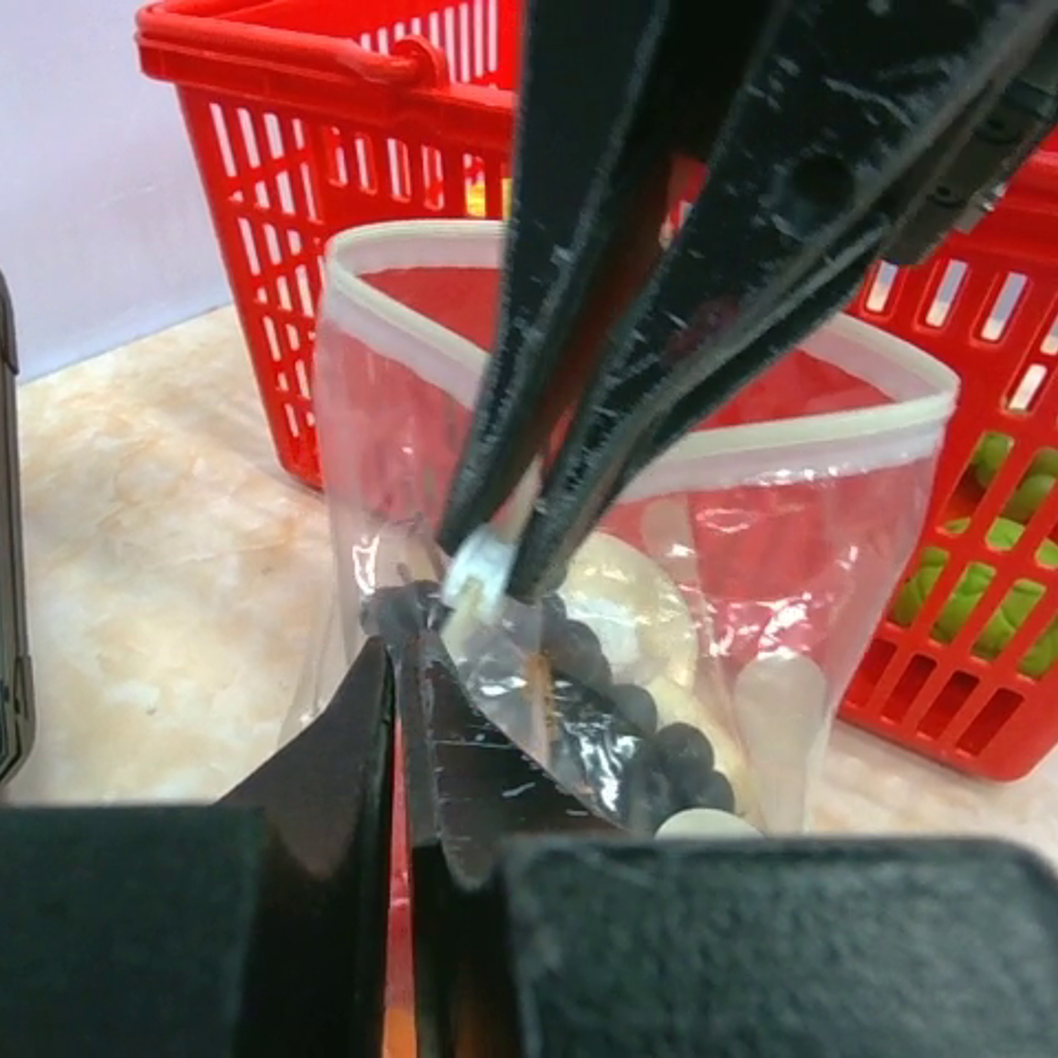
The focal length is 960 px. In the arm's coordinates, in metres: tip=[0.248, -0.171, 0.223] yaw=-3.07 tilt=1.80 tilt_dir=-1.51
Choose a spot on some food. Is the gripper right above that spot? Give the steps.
Food: at (1008, 618)
Where the gripper would land: below the picture
Error right in the picture ≈ 0.214 m
Error up in the picture ≈ 0.147 m
Picture right, in the arm's axes = (cos(yaw), sin(yaw)) = (cos(-3.07), sin(-3.07)) = (-0.997, -0.072)
Picture up, in the arm's axes = (-sin(yaw), cos(yaw)) = (0.072, -0.997)
Move = error right · picture right + error up · picture up = 0.214 · (-0.997, -0.072) + 0.147 · (0.072, -0.997) = (-0.203, -0.162) m
New position = tip + move = (0.248, -0.171) + (-0.203, -0.162) = (0.045, -0.333) m
Distance to move = √((-0.203)² + (-0.162)²) = 0.260 m
Lined up (within 0.02 m)? 0.260 ≥ 0.02, so no
